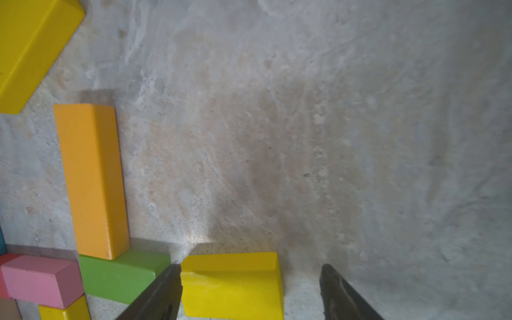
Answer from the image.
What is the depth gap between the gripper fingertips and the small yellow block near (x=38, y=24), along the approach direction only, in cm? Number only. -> 5.8
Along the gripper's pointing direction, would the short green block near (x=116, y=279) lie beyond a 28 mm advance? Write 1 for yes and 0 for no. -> 0
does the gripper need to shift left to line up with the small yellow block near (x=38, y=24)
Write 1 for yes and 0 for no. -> 1
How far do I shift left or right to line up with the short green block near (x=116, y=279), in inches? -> left by 3.4
